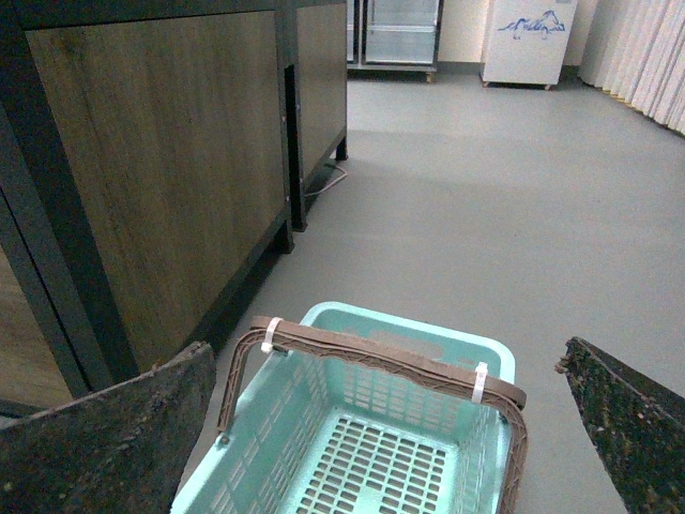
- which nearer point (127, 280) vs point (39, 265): point (39, 265)
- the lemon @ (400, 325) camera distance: no lemon in view
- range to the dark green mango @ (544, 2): dark green mango not found
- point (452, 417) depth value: 23.9 in
